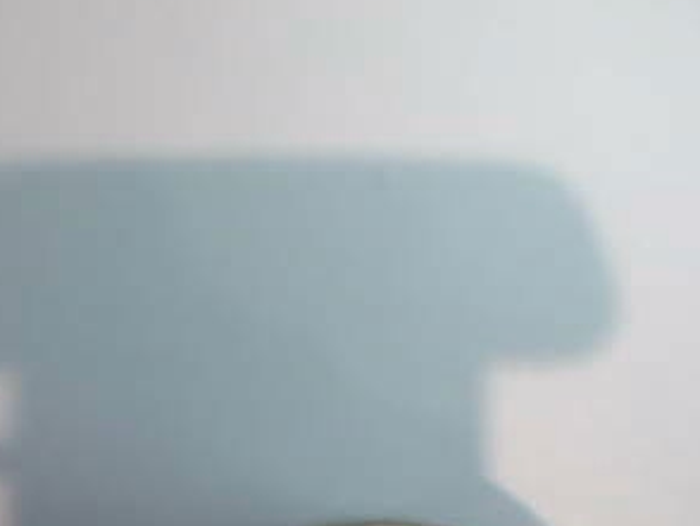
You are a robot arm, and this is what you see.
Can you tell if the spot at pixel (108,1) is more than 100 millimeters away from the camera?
Yes
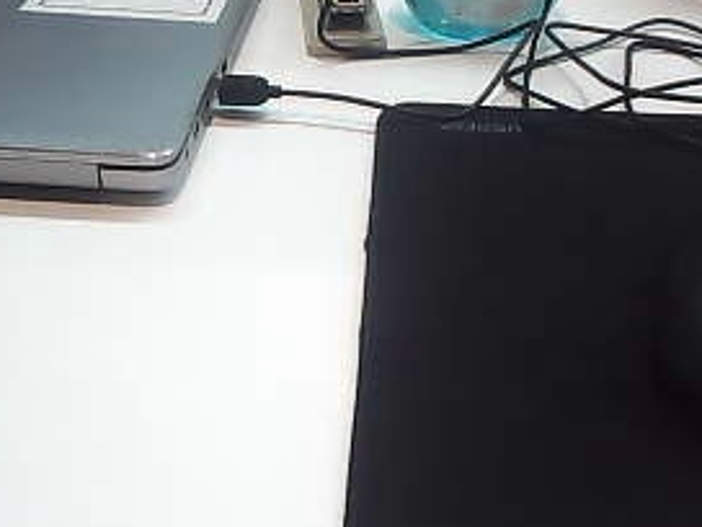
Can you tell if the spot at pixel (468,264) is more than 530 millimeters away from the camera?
No
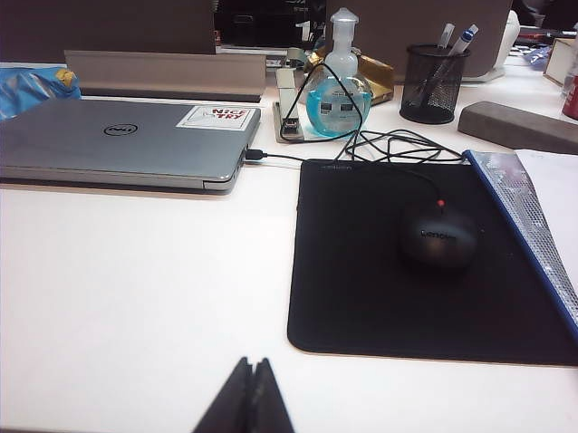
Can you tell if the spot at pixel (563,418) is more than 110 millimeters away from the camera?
Yes
